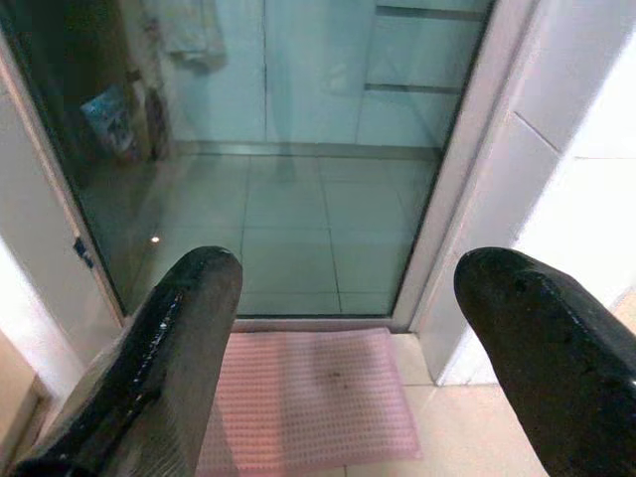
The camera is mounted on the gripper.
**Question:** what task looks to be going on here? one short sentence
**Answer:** No clear task is visible; the open gripper is just facing a glass door with nothing held.

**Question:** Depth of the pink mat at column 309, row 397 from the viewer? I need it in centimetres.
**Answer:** 77.9 centimeters

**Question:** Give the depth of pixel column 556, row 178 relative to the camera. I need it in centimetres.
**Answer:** 47.6 centimeters

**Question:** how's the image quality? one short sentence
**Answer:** It's a bit soft and grainy, with the right side overexposed and the area behind the glass dimmer.

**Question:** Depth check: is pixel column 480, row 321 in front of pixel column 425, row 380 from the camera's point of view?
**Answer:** yes

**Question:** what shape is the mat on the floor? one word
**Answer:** Rectangular

